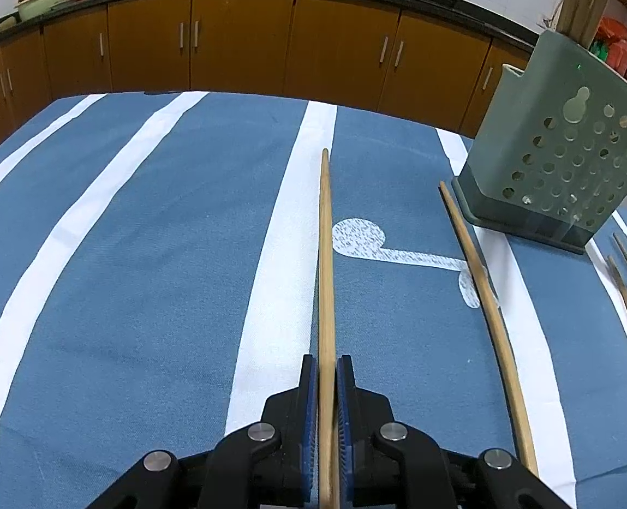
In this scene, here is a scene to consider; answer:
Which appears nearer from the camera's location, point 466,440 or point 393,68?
point 466,440

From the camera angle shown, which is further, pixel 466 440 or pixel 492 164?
pixel 492 164

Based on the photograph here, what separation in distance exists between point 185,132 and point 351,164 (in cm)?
13.3

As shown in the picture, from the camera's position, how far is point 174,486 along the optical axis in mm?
55

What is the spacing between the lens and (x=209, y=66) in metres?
1.12

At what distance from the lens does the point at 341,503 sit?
92 mm

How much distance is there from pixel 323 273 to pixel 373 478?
103 millimetres

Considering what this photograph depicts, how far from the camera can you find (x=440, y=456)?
6.2 centimetres

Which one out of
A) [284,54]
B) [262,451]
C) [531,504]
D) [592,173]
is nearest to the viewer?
[531,504]

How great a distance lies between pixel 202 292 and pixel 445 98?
1.38 metres

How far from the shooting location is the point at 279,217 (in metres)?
0.19

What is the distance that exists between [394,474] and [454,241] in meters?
0.16

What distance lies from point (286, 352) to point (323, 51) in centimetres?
125.5

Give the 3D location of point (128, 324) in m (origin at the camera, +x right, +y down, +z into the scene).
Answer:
(-0.081, 0.029, 0.128)

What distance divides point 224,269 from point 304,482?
4.46 inches

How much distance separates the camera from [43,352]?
110 millimetres

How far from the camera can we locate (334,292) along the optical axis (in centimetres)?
15.6

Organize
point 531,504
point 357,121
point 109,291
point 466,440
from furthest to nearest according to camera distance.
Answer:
point 357,121 → point 109,291 → point 466,440 → point 531,504

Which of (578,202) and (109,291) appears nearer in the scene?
(109,291)

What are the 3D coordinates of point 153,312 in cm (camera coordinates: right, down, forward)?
(-7.1, 2.4, 13.5)

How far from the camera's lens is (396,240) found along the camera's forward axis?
0.619 ft

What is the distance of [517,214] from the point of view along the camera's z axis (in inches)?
8.09

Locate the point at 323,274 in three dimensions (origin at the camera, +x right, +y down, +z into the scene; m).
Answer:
(0.005, 0.009, 0.155)
